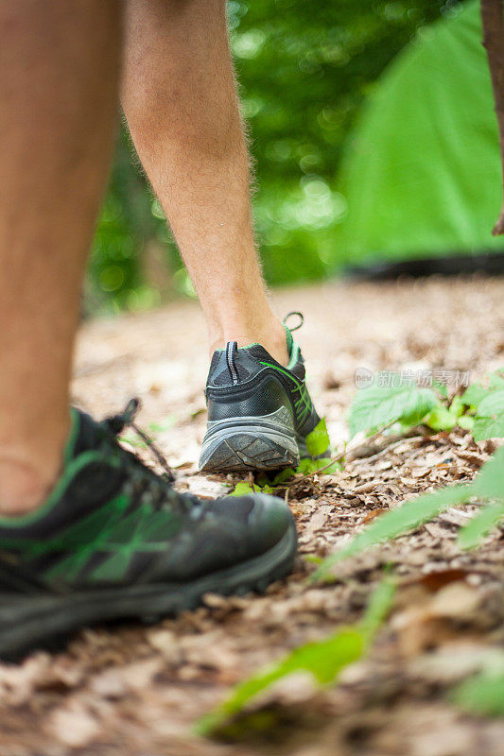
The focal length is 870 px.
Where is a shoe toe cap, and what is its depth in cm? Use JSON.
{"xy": [268, 522], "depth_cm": 64.0}
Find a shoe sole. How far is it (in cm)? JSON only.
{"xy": [248, 447], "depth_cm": 79.5}
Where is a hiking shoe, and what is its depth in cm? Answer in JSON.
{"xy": [256, 409], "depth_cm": 81.5}
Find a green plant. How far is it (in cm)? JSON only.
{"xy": [309, 661], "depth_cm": 48.7}
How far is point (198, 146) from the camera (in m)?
0.841
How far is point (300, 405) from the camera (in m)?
0.876
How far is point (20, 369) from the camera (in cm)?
55.4
